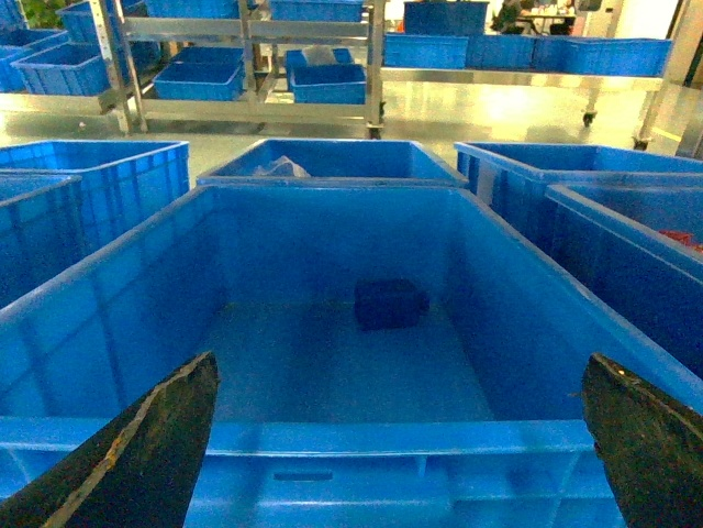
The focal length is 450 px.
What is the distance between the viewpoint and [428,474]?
157 mm

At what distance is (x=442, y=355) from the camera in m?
0.48

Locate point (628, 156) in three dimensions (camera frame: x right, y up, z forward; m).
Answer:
(0.546, 0.240, 0.899)

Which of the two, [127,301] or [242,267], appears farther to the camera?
[242,267]

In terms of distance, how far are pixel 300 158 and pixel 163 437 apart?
95.6 cm

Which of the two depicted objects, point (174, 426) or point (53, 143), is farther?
point (53, 143)

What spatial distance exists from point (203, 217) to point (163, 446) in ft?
1.49

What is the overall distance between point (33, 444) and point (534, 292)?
0.957ft

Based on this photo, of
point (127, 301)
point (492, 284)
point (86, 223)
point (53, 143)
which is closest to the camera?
point (127, 301)

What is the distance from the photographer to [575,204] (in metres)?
0.48

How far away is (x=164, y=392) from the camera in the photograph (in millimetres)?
82

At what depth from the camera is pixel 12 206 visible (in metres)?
0.45

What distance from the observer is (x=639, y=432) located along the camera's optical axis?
0.08 meters

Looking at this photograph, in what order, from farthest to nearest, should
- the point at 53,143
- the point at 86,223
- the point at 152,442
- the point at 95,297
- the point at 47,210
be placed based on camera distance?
1. the point at 53,143
2. the point at 86,223
3. the point at 47,210
4. the point at 95,297
5. the point at 152,442

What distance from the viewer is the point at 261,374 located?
1.481 ft

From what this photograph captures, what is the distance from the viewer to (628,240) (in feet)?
1.26

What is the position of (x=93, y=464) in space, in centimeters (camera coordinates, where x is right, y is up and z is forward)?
(-4.1, -2.9, 6.6)

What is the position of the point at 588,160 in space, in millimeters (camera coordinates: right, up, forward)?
(518, 261, 1007)

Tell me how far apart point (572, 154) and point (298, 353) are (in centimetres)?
83.4

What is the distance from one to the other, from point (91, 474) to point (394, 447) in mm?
101

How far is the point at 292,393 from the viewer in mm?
428

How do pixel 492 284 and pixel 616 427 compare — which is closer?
pixel 616 427

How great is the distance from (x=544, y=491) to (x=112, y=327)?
286mm
